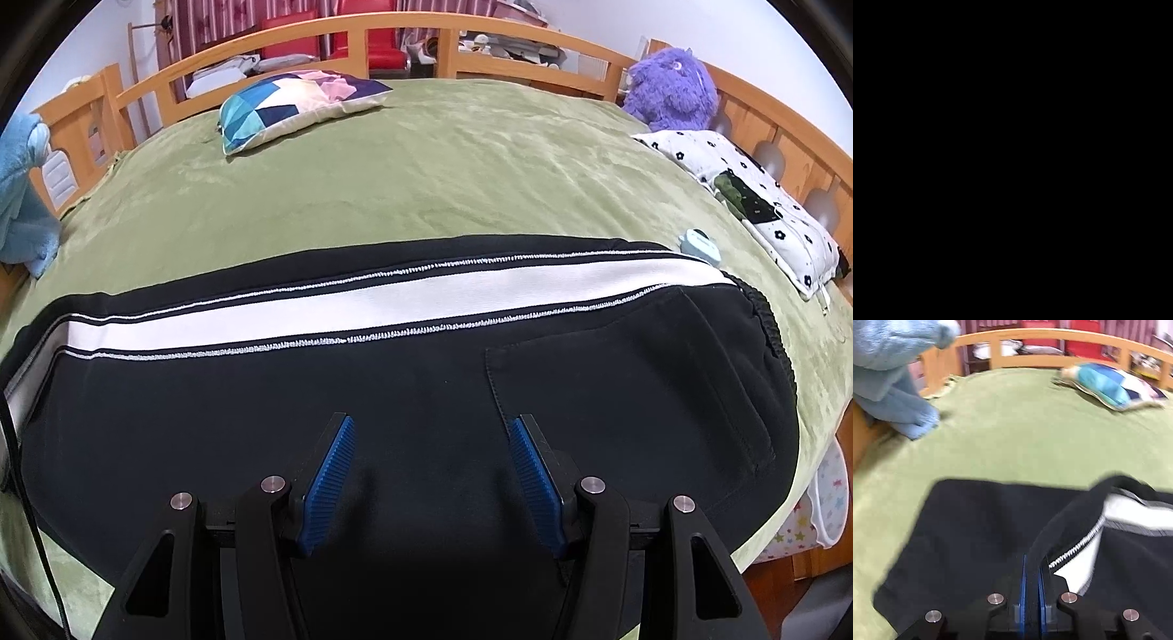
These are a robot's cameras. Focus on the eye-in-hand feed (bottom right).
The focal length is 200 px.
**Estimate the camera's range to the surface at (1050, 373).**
approximately 824 millimetres

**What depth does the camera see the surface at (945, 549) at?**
approximately 197 millimetres

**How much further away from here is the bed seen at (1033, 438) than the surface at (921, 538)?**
approximately 187 millimetres

